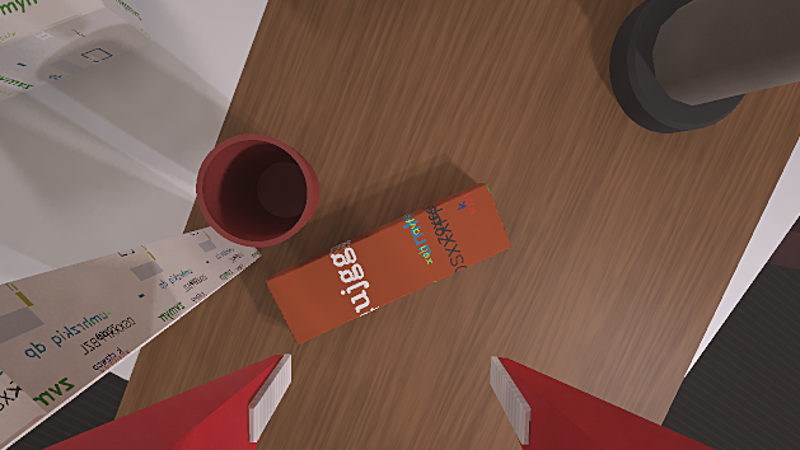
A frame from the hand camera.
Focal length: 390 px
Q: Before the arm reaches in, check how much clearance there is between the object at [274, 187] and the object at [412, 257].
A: 23mm
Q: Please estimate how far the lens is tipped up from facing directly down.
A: 9°
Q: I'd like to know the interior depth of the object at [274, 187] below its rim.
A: 73mm
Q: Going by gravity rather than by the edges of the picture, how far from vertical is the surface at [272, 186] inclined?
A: 90°
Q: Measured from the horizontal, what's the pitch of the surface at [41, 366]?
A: 90°
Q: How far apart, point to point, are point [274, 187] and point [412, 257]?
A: 94mm
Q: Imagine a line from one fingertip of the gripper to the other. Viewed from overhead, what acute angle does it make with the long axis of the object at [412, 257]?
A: 25°
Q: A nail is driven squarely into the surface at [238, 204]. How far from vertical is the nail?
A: 86°
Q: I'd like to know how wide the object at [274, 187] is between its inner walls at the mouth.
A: 43mm
